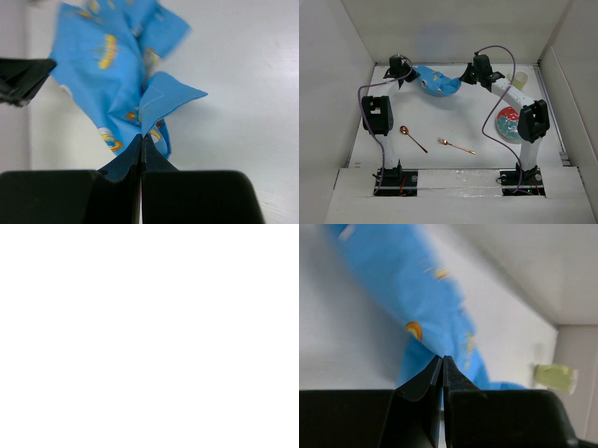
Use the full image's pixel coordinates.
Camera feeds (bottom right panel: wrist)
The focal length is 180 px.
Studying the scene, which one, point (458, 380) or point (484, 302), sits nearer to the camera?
point (458, 380)

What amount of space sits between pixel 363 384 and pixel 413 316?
10.8cm

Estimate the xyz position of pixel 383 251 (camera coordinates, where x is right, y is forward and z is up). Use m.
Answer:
(-0.070, 0.191, 0.092)

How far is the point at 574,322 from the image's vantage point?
2.447 ft

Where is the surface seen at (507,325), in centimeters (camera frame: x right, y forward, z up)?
(14.5, 46.0, 3.3)

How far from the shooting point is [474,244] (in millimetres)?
341

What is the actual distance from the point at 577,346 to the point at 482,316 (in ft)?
2.054

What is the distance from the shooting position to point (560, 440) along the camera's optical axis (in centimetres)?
2.9

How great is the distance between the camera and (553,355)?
2.473 feet

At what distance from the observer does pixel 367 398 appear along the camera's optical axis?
1.31 inches

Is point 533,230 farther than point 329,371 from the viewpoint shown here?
Yes

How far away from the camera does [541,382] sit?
0.631 m

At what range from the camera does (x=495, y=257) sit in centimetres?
39.0

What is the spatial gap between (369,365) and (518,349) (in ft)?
1.359

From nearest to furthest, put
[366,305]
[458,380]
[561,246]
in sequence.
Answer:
[458,380] → [366,305] → [561,246]

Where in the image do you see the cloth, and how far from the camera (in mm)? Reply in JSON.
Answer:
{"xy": [415, 294], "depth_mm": 210}

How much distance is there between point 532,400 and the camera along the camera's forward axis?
1.29 inches

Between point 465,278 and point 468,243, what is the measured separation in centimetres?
6.4
